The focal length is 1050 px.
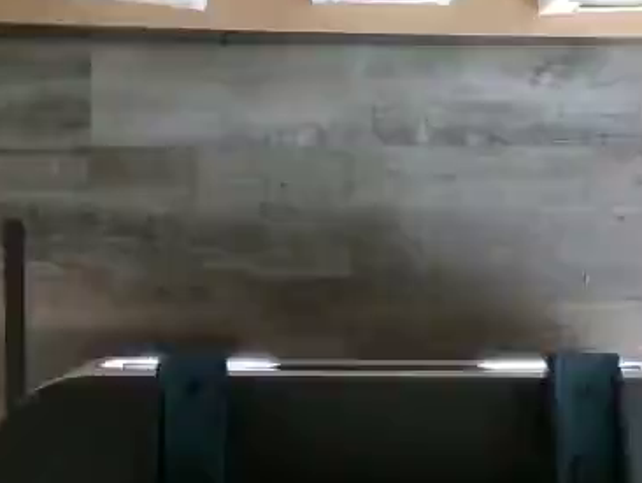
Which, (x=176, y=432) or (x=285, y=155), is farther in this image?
(x=285, y=155)

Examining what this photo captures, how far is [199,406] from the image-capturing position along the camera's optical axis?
0.630m

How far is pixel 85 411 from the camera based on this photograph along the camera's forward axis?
656 mm

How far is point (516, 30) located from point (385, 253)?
233 mm

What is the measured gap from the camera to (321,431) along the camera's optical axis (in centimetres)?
63.5

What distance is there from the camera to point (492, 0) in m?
0.913

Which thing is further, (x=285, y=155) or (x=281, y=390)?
(x=285, y=155)

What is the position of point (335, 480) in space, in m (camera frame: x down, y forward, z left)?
(0.142, 0.635, -0.009)

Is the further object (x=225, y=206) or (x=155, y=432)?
(x=225, y=206)

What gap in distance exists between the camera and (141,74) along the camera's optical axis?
98.8 cm

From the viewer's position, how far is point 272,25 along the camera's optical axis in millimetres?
920

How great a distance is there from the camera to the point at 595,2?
0.858 m

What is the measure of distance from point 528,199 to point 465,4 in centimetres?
19.2

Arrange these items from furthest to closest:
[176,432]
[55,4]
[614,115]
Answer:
1. [614,115]
2. [55,4]
3. [176,432]

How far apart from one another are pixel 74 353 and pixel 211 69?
0.971ft

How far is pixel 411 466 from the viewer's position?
634mm

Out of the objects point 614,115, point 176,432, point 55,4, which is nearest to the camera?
point 176,432

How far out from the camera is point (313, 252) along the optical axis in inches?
38.88

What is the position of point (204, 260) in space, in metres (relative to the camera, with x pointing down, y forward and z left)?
(0.018, 0.989, 0.110)

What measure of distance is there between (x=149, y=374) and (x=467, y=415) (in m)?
0.195

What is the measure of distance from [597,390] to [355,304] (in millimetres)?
382

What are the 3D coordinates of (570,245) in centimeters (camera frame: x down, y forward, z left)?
(0.3, 98.4, -23.1)

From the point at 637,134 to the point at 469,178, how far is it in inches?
6.26
